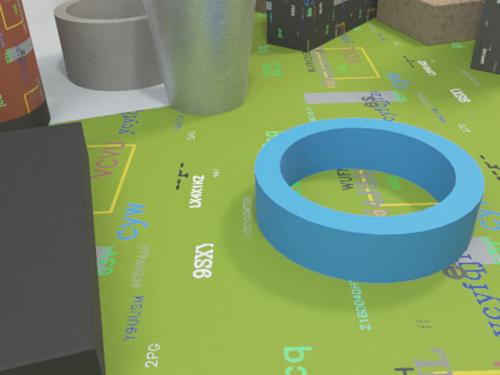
Q1. Given the spot at (x=353, y=138) and the spot at (x=55, y=109), return the one closer to the camera.
A1. The spot at (x=353, y=138)

Q2. What depth would a depth sensor at the camera report for the spot at (x=336, y=10)?
A2. 17.8 in

Q3. Roughly how far is the spot at (x=55, y=109) from the spot at (x=353, y=138) in the actual scene?
A3. 7.9 in

Q4. How far into the scene is the spot at (x=98, y=178), counting from the camera?
A4. 10.9 in

